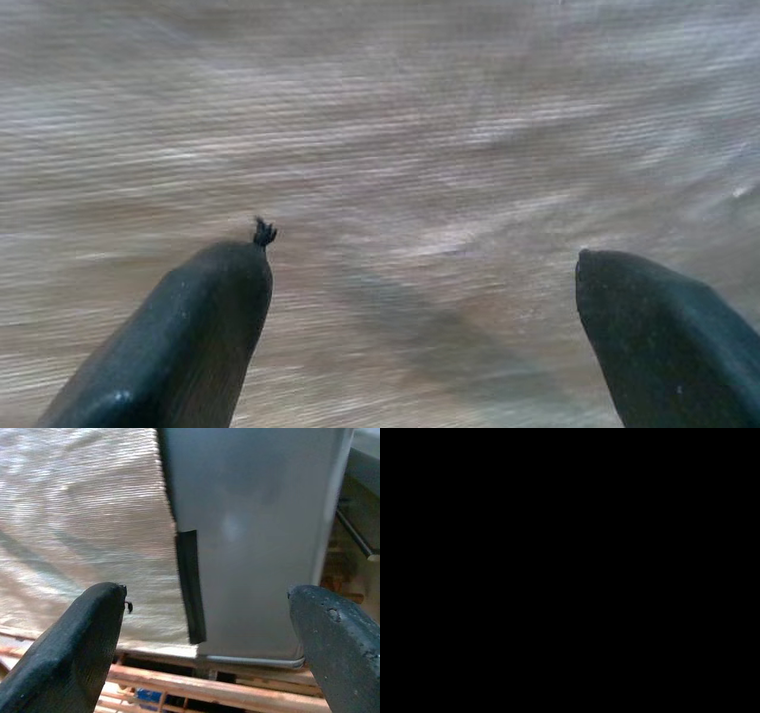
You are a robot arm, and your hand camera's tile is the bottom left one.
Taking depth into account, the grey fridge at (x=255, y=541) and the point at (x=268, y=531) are 12 mm apart.
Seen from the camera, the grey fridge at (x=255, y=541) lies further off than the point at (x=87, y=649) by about 123 mm.
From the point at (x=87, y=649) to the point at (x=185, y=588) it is 153 mm.
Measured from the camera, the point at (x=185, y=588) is 216 mm away.
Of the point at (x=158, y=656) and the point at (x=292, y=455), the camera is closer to the point at (x=292, y=455).
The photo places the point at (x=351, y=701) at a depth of 64 mm.
